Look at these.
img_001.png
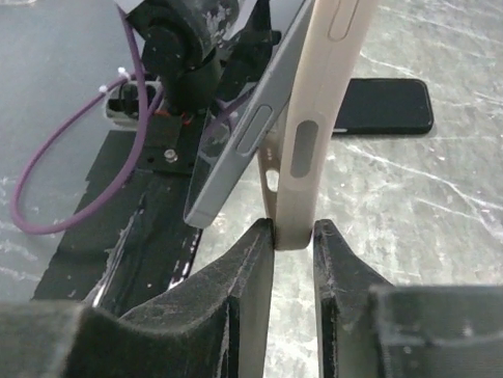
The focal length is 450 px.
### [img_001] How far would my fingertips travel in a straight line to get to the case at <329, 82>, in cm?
About 6.3 centimetres.

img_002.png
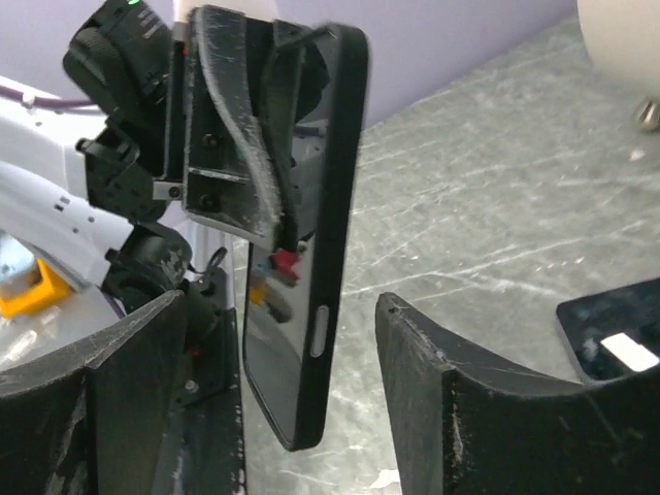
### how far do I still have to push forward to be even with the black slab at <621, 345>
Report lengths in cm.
About 5.8 centimetres.

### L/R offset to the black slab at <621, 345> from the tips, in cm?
22.0 centimetres right.

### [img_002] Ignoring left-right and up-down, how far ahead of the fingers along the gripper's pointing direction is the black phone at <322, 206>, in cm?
About 3.2 centimetres.

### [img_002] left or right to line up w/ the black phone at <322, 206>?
Right.

